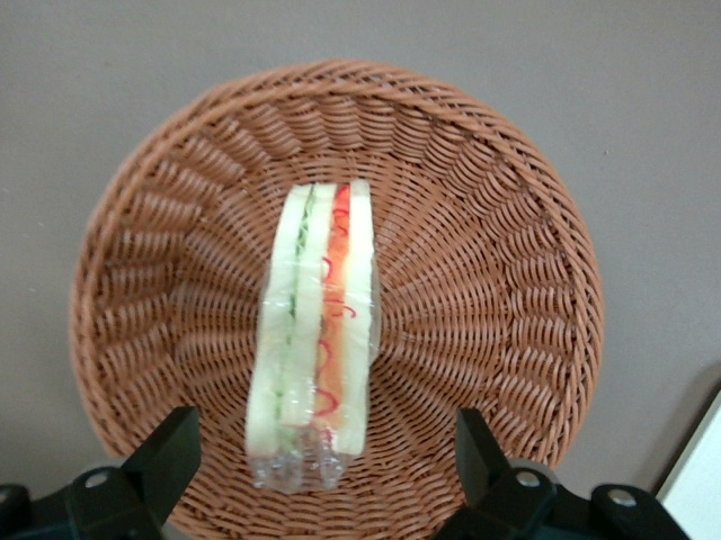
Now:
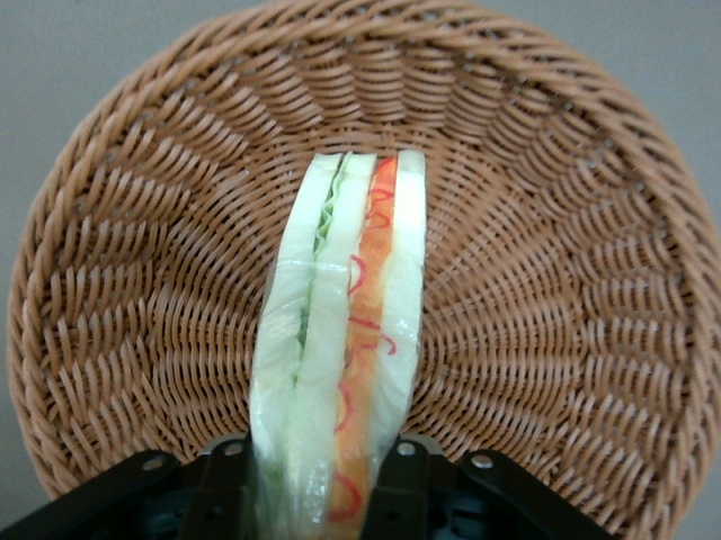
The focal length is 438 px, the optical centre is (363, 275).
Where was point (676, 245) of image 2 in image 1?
[557, 231]
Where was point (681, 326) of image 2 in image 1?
[567, 289]
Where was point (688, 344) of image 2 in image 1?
[573, 302]
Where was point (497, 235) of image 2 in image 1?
[437, 230]
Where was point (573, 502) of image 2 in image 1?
[506, 430]
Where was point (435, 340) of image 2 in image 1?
[395, 312]
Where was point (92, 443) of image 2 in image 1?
[134, 406]
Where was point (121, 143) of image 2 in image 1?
[153, 174]
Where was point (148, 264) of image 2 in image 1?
[169, 266]
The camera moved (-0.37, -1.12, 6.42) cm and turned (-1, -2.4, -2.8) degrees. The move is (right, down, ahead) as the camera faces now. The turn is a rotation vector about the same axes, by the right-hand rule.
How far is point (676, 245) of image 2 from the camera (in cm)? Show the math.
Match in image 1: (557, 231)
Lens distortion: small
Corrected for the turn = (557, 231) rotated by (1, 2.4, 2.8) degrees = (582, 233)
Disparity in x = 582 - 676 = -94 px
Pixels from centre = 582 - 363 = 219 px
Depth = (focal length * move right - pixels from centre * move ahead) / disparity = (438 * (-0.37) - 219 * 6.42) / (-94) = (-162.06 - 1405.98) / (-94) = -1568.04 / (-94) = 16.7 cm
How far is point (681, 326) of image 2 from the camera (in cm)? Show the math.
Match in image 1: (567, 289)
Lens distortion: small
Corrected for the turn = (567, 289) rotated by (1, 2.4, 2.8) degrees = (589, 292)
Disparity in x = 589 - 681 = -92 px
Pixels from centre = 589 - 363 = 226 px
Depth = (focal length * move right - pixels from centre * move ahead) / disparity = (438 * (-0.37) - 226 * 6.42) / (-92) = (-162.06 - 1450.92) / (-92) = -1612.98 / (-92) = 17.5 cm
